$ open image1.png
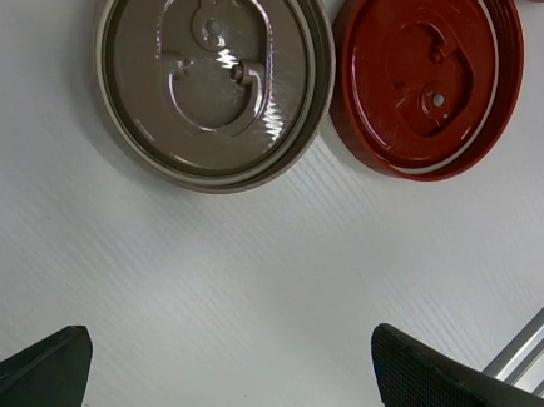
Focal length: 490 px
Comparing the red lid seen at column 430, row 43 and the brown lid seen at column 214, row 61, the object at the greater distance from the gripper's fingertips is the red lid.
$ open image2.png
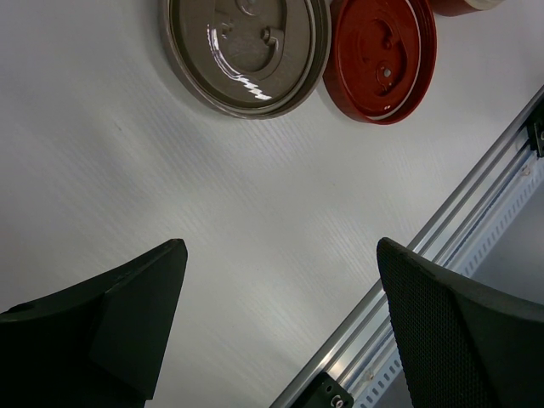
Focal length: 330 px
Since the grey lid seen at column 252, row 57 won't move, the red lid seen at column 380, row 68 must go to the left in the image to meet it.
